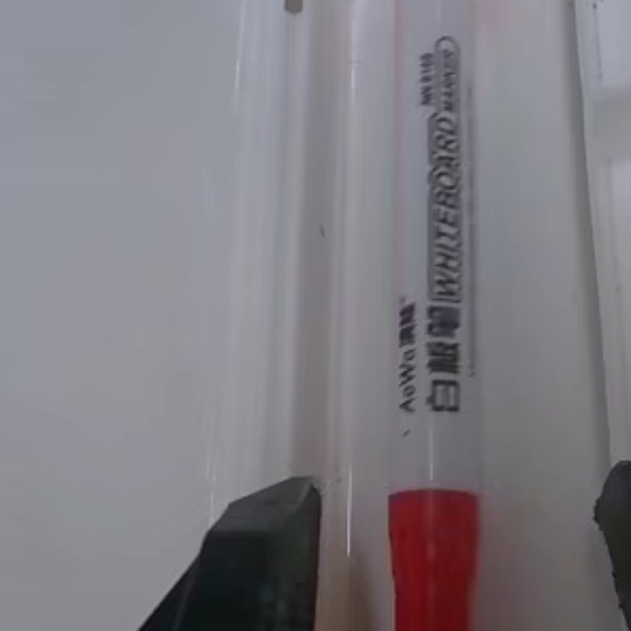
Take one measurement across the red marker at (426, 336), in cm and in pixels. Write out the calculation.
Real size ≈ 1.1 cm
Edges: (395, 336), (474, 336)
Size in pixels = 474 - 395 = 79 px
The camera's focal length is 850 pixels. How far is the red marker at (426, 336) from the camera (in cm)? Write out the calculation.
Distance = focal length · real size / size in pixels = 850 · 1.1 / 79 = 11.8 cm
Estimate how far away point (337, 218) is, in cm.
13.7
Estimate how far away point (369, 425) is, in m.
0.127
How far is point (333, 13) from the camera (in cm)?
14.8
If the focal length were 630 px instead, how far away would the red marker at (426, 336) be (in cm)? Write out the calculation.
Distance = focal length · real size / size in pixels = 630 · 1.1 / 79 = 8.8 cm
